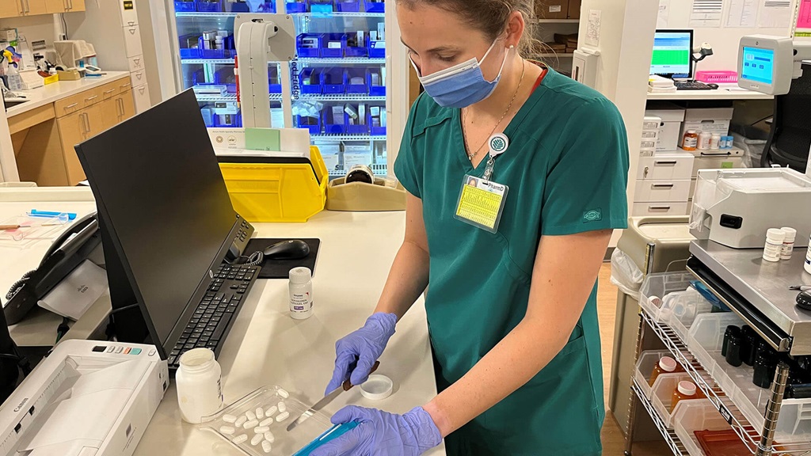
I'd like the distance from the camera to the yellow plastic bin located at (276, 188). [cm]
=> 195 centimetres.
Tell me the distance from the camera to the teal scrub sleeve located at (588, 174). [cm]
=> 119 centimetres.
From the yellow plastic bin located at (276, 188), how far is the teal scrub sleeve located at (588, 174), in cm?
=> 94 centimetres.
Which one is deeper in the image, the spot at (504, 120) or the spot at (729, 215)?
=> The spot at (729, 215).
How far away does the computer monitor located at (161, 214) sit from the point where this was shot, in cm?
=> 135 centimetres.
